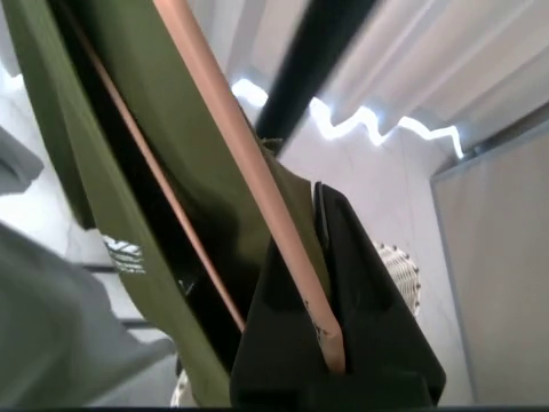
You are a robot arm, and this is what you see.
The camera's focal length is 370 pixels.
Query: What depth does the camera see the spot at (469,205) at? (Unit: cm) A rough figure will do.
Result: 130
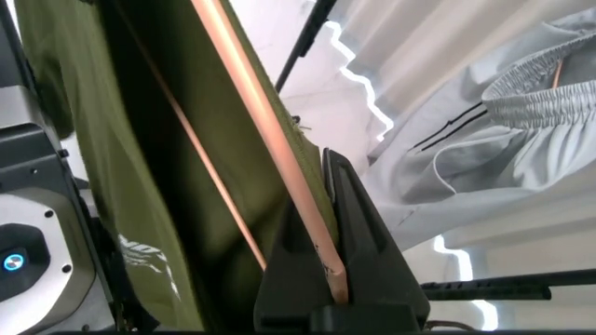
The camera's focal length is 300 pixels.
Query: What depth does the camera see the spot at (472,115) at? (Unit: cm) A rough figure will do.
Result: 48
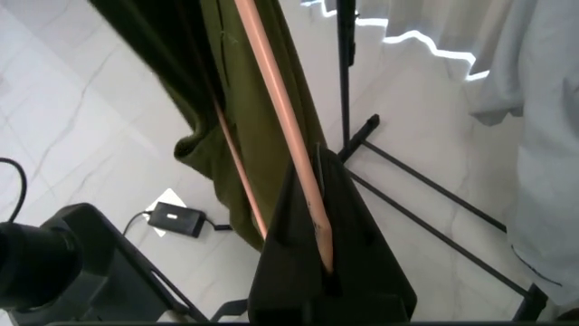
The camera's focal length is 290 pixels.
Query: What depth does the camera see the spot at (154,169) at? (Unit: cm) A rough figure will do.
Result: 127
